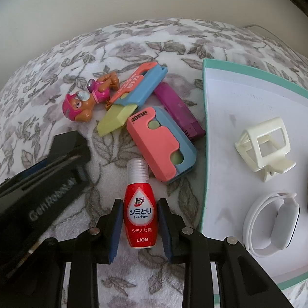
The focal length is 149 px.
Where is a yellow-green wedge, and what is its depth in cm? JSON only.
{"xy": [115, 117], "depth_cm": 14.4}
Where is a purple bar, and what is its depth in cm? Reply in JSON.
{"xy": [180, 112], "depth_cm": 14.0}
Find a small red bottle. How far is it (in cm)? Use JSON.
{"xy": [140, 211], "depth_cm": 10.8}
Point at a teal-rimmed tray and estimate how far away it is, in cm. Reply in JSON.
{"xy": [222, 163], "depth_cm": 12.0}
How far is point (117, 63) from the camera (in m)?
0.198
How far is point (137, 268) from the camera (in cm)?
11.3
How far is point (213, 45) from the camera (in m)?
0.158
